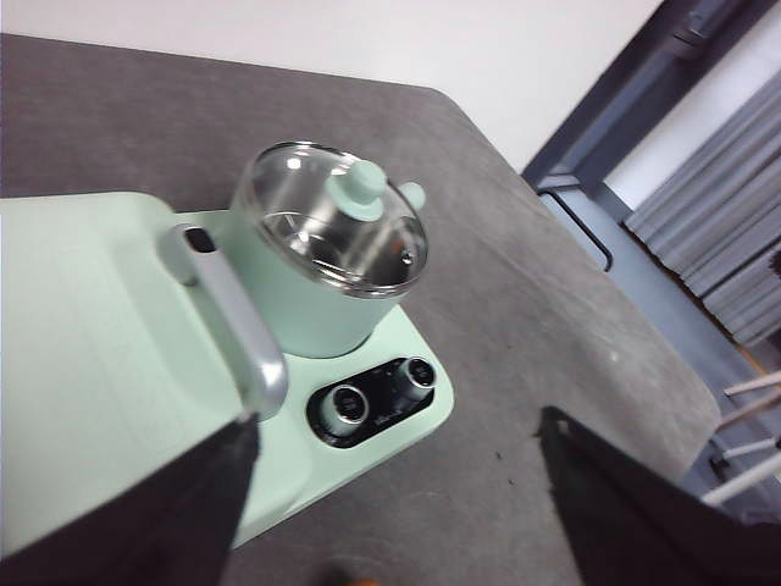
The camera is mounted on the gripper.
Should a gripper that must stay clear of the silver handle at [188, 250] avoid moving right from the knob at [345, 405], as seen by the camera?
No
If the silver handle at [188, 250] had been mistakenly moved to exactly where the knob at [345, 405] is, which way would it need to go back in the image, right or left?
Left
